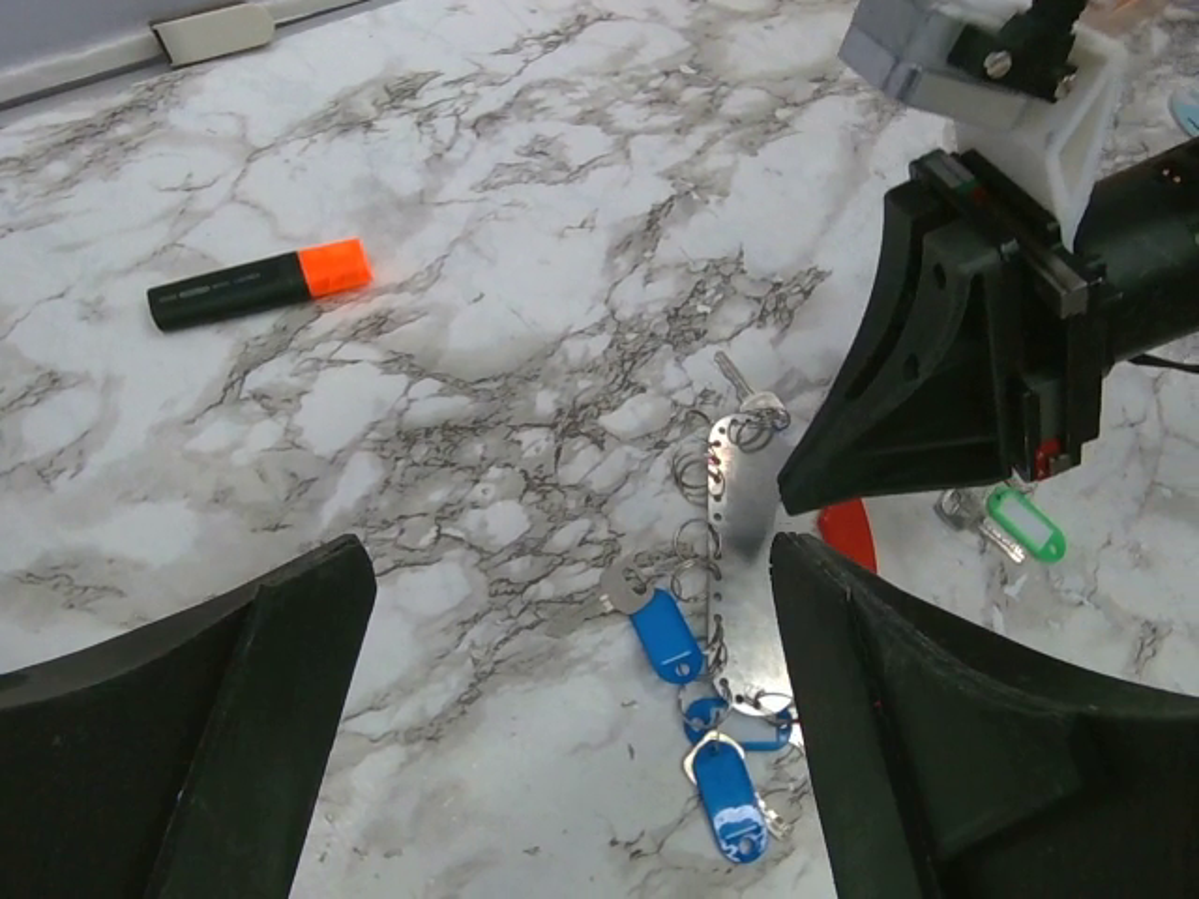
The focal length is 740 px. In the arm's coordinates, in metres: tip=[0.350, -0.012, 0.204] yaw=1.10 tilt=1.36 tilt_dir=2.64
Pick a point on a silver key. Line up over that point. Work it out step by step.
Silver key: pixel (626, 594)
Where the gripper would land: (525, 707)
Gap right in the picture ≈ 0.044 m
Gap up in the picture ≈ 0.052 m
Picture right, in the arm's axes = (cos(yaw), sin(yaw)) = (cos(1.10), sin(1.10)) = (0.454, 0.891)
Picture up, in the arm's axes = (-sin(yaw), cos(yaw)) = (-0.891, 0.454)
Move = gap right · picture right + gap up · picture up = 0.044 · (0.454, 0.891) + 0.052 · (-0.891, 0.454) = (-0.026, 0.063) m
Target = tip + move = (0.350, -0.012) + (-0.026, 0.063) = (0.324, 0.051) m
Length of the move = √((-0.026)² + 0.063²) = 0.068 m
Lined up to begin with (within 0.02 m)? 0.068 ≥ 0.02, so no
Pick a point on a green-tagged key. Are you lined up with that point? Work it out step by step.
Green-tagged key: pixel (1008, 506)
Where the gripper would land: (525, 707)
Gap right in the picture ≈ 0.256 m
Gap up in the picture ≈ 0.108 m
Picture right, in the arm's axes = (cos(yaw), sin(yaw)) = (cos(1.10), sin(1.10)) = (0.454, 0.891)
Picture up, in the arm's axes = (-sin(yaw), cos(yaw)) = (-0.891, 0.454)
Move = gap right · picture right + gap up · picture up = 0.256 · (0.454, 0.891) + 0.108 · (-0.891, 0.454) = (0.020, 0.277) m
Target = tip + move = (0.350, -0.012) + (0.020, 0.277) = (0.370, 0.265) m
Length of the move = √(0.020² + 0.277²) = 0.278 m
Lined up (within 0.02 m)? 0.278 ≥ 0.02, so no
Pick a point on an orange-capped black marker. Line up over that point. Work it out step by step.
Orange-capped black marker: pixel (313, 272)
Where the gripper would land: (525, 707)
Gap right in the picture ≈ -0.117 m
Gap up in the picture ≈ 0.204 m
Picture right, in the arm's axes = (cos(yaw), sin(yaw)) = (cos(1.10), sin(1.10)) = (0.454, 0.891)
Picture up, in the arm's axes = (-sin(yaw), cos(yaw)) = (-0.891, 0.454)
Move = gap right · picture right + gap up · picture up = -0.117 · (0.454, 0.891) + 0.204 · (-0.891, 0.454) = (-0.235, -0.012) m
Target = tip + move = (0.350, -0.012) + (-0.235, -0.012) = (0.115, -0.024) m
Length of the move = √((-0.235)² + (-0.012)²) = 0.235 m
Lined up to begin with (within 0.02 m)? 0.235 ≥ 0.02, so no
